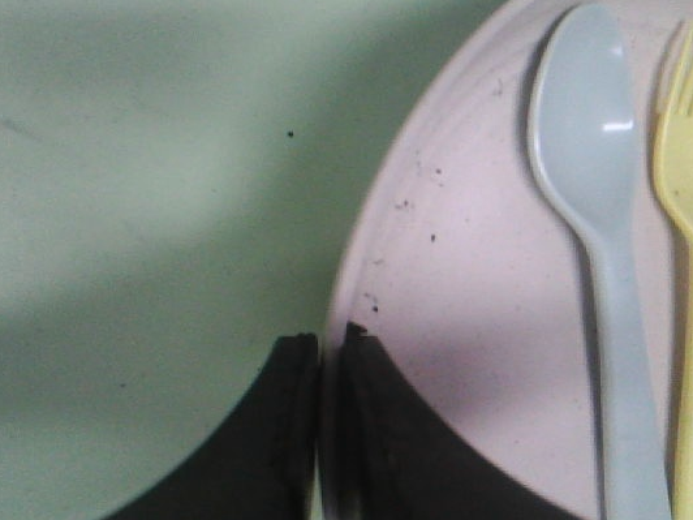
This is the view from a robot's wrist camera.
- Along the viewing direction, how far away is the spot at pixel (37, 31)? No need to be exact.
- 0.16m.
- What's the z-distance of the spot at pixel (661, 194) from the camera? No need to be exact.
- 0.20m.
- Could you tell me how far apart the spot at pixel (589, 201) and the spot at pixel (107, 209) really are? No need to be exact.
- 0.13m.
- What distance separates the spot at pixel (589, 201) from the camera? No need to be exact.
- 0.18m.
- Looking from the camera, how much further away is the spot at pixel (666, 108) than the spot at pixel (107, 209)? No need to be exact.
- 0.03m.
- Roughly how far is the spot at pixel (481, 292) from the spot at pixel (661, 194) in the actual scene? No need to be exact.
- 0.07m.
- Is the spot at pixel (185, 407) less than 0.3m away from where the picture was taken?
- Yes.
